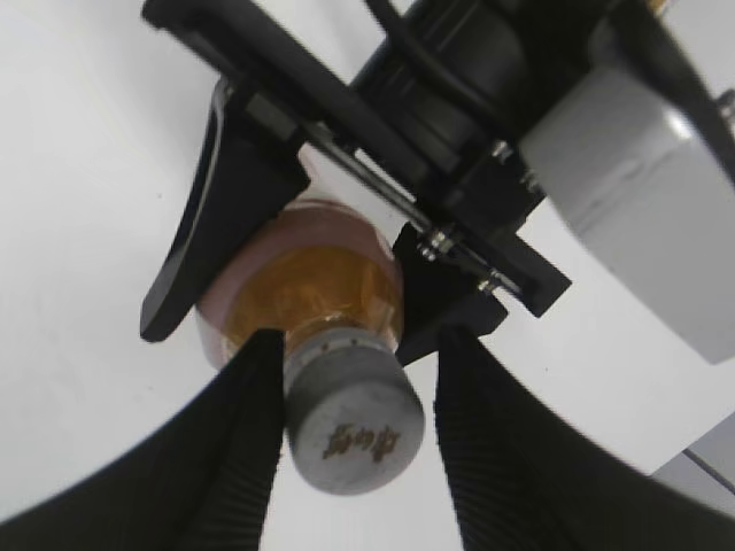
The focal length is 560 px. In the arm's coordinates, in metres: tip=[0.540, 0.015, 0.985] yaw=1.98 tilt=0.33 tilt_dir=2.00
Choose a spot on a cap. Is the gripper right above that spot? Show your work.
Cap: pixel (353, 425)
Where the gripper would land: (365, 372)
Error right in the picture: about -0.006 m
Error up in the picture: about -0.005 m
Picture right, in the arm's axes = (cos(yaw), sin(yaw)) = (cos(1.98), sin(1.98)) = (-0.398, 0.917)
Picture up, in the arm's axes = (-sin(yaw), cos(yaw)) = (-0.917, -0.398)
Move = error right * picture right + error up * picture up = -0.006 * (-0.398, 0.917) + (-0.005) * (-0.917, -0.398) = (0.007, -0.004) m
Goal = tip + move = (0.540, 0.015) + (0.007, -0.004) = (0.547, 0.011) m
Length of the move = sqrt(0.007^2 + (-0.004)^2) = 0.008 m
Lined up (within 0.02 m)? 0.008 < 0.02, so yes
